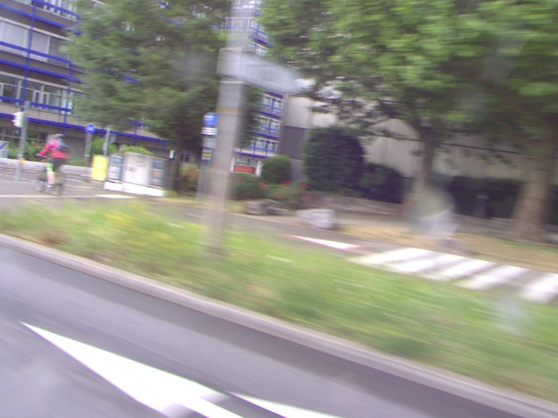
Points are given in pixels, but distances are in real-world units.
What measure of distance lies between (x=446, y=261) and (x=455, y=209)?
11217 millimetres

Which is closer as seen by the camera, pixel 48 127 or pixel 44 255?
pixel 44 255

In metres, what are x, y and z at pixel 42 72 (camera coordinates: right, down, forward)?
(-18.51, -10.45, 43.99)

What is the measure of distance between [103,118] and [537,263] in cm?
1367

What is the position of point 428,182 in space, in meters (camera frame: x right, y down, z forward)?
(5.70, -0.96, 19.28)

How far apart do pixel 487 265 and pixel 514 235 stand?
429cm

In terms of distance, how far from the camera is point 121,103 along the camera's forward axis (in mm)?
17101

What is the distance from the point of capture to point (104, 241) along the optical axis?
805 centimetres

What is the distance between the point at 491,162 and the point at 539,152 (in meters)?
8.51

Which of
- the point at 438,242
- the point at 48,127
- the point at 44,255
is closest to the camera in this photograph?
the point at 44,255

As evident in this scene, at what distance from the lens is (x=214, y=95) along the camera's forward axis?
21.7m

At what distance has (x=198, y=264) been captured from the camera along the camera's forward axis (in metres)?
7.06

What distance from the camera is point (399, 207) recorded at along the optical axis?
19.2m

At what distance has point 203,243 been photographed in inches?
310

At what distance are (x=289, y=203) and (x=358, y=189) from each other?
5.13 metres

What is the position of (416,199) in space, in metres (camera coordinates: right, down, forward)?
(5.29, -0.33, 19.52)

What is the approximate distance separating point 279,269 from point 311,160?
617 inches

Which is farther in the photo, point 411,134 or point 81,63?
point 411,134

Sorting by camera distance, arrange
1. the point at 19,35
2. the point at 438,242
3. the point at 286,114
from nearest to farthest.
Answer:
the point at 438,242 < the point at 286,114 < the point at 19,35

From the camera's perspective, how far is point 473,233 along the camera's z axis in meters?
14.3

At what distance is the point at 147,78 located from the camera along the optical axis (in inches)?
665

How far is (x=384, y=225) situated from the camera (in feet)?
50.2

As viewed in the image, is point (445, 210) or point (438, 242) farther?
point (445, 210)
